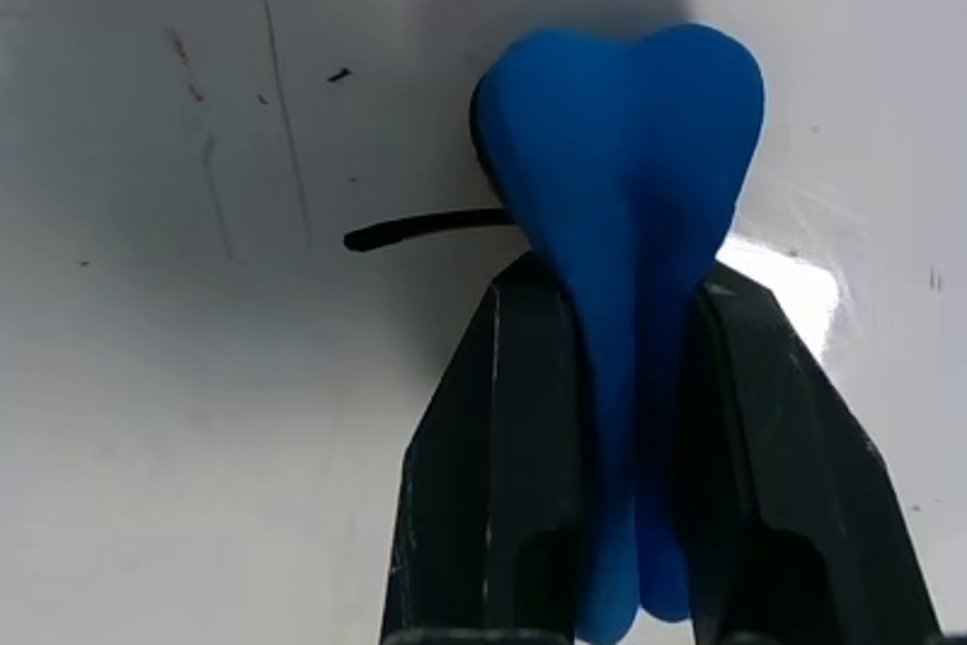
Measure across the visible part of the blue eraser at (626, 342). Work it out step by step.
True size ≈ 6.8 cm
Opposite edges: (615, 37), (636, 614)
Size in pixels = √((636 − 615)² + (614 − 37)²) = 577 px
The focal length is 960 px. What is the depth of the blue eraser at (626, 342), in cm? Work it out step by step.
Distance from the camera = focal length × true size ÷ size in pixels = 960 × 6.8 ÷ 577 = 11.3 cm
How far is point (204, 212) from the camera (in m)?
0.12
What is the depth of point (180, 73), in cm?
12.0
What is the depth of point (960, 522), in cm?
16.1
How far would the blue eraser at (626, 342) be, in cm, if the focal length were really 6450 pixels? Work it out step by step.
Distance from the camera = focal length × true size ÷ size in pixels = 6450 × 6.8 ÷ 577 = 76.0 cm
